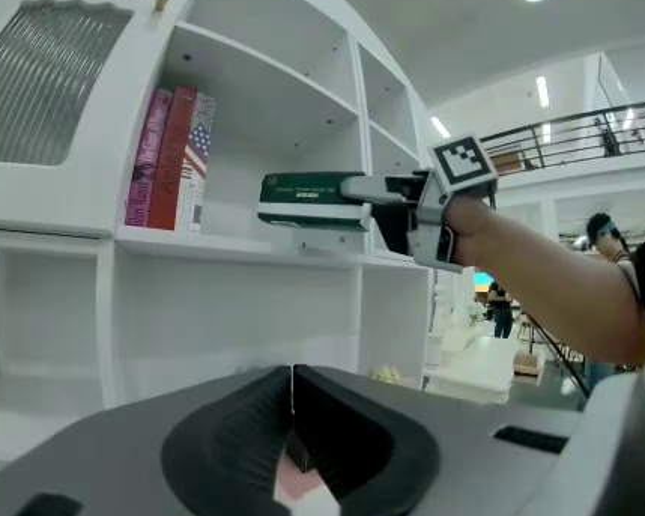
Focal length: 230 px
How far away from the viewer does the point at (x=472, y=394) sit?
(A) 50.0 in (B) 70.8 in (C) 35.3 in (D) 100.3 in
(C)
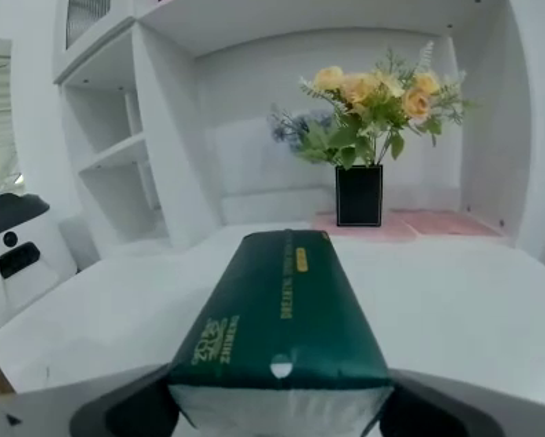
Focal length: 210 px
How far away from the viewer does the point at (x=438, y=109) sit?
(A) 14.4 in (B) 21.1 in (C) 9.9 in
(C)
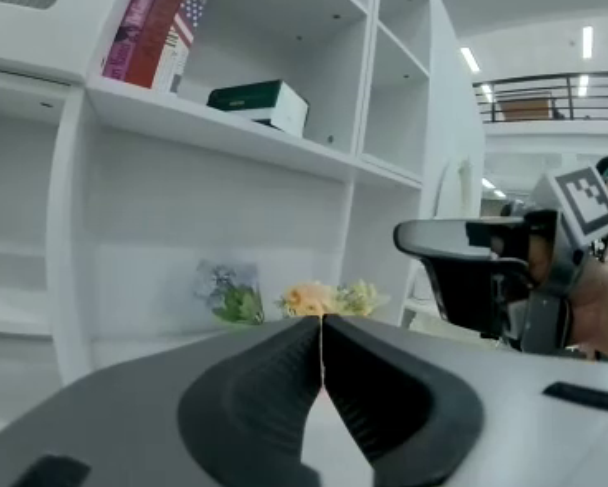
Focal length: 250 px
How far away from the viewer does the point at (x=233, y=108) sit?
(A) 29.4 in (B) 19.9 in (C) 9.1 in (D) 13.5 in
(D)
